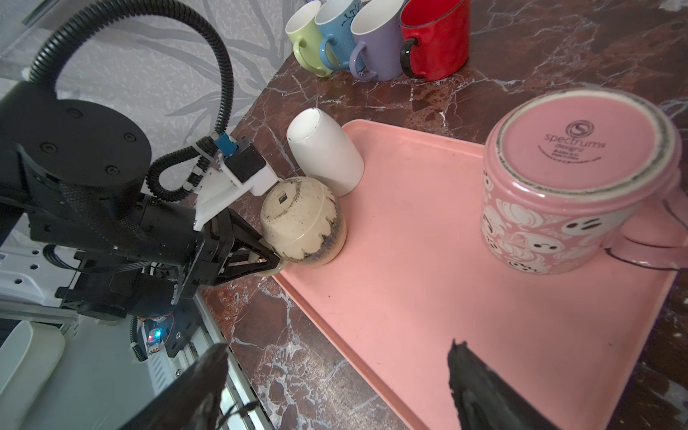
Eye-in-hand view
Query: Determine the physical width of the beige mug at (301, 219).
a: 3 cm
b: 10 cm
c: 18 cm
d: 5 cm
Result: b
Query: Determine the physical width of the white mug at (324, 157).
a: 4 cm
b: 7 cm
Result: b
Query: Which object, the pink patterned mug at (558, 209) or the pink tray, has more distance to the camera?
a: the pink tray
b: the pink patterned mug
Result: a
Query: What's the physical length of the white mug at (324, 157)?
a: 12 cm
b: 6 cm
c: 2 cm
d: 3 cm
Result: a
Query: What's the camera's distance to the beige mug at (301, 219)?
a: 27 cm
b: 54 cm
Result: a
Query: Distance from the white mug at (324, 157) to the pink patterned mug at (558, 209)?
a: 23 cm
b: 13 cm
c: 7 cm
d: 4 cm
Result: a
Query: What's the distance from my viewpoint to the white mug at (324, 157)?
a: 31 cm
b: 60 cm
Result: a
